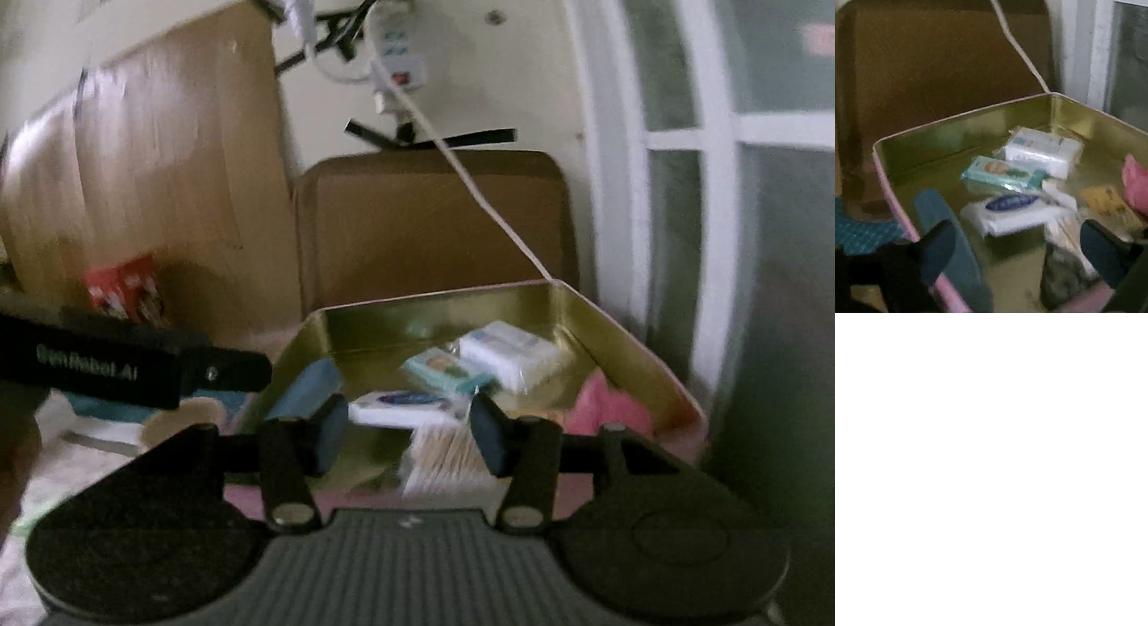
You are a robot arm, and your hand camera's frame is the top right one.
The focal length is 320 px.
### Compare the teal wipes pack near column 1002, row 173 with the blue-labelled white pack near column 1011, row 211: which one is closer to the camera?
blue-labelled white pack

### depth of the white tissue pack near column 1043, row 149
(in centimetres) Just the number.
42.1

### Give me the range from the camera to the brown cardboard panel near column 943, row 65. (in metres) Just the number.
0.430

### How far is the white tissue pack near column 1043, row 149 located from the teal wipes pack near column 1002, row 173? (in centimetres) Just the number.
6.3

